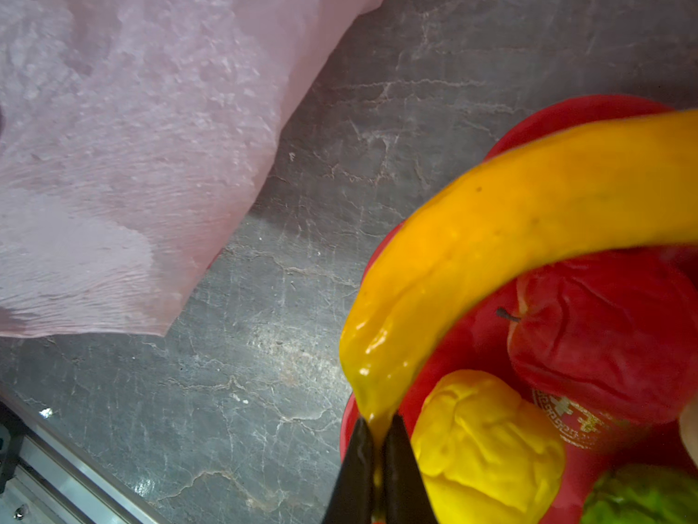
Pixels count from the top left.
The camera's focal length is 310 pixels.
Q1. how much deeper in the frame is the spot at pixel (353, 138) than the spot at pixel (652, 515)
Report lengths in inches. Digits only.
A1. 3.6

